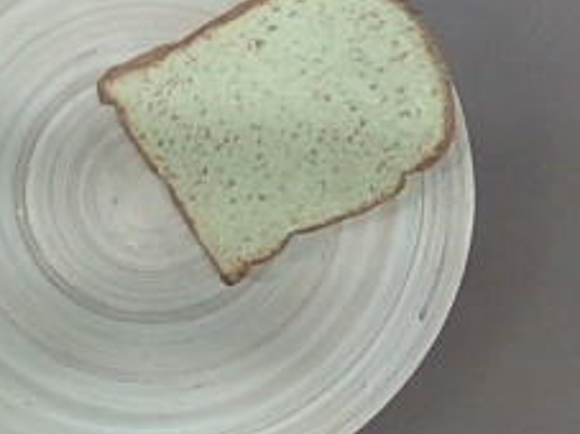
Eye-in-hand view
- Scanning this image right to left, as in Arabic, would you reach the plate located at (x=26, y=289) after or before the centre?
- after
- Turning the camera which way, left or right, would succeed in moving the plate located at (x=26, y=289) toward the centre of the frame?
- left
